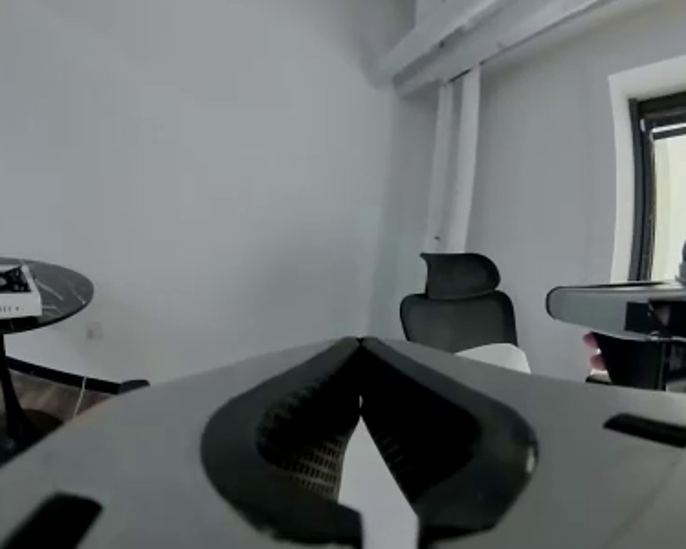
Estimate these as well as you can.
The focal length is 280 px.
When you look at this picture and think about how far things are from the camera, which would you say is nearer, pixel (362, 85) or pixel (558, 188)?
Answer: pixel (558, 188)
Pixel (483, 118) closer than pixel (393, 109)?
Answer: yes
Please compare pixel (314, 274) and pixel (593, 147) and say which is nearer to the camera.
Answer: pixel (593, 147)
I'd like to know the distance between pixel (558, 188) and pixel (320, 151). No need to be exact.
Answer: 4 feet
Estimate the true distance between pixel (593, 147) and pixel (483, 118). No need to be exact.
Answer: 2 feet
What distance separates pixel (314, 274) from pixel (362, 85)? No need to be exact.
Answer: 4 feet
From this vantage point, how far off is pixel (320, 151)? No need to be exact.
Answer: 5 feet
